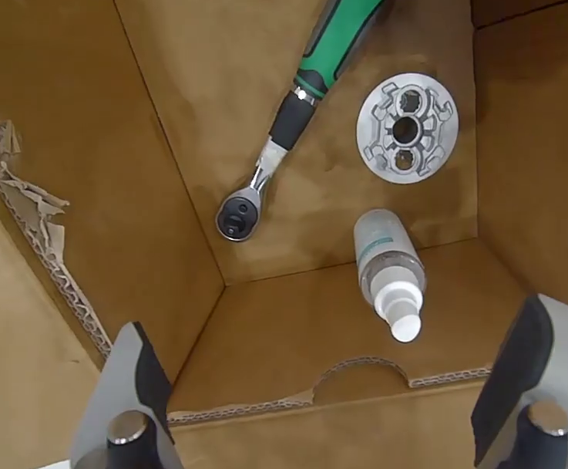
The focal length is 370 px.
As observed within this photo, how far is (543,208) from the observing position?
6.79 inches

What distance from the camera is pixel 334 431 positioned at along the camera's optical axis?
16.4cm

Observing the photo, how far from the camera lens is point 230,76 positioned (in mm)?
269

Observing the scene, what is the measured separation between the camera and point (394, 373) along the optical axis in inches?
6.94

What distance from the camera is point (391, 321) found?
0.170 meters

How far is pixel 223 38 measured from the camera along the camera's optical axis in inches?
10.27

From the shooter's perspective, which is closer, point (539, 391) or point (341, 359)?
point (539, 391)

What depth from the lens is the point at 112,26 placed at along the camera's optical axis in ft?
0.841

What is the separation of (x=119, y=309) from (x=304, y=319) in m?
0.108

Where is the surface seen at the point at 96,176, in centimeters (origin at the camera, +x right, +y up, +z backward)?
(-9.3, 2.7, -20.6)

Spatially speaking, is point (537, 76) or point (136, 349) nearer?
point (136, 349)

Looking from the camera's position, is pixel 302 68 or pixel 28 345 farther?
pixel 302 68

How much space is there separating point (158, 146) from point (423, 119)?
0.577 ft

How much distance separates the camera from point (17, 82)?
17.1cm

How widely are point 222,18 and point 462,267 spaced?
0.228 metres

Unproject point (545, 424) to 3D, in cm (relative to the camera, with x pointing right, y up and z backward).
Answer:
(4.9, -3.6, -5.9)

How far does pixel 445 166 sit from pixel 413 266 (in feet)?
0.344
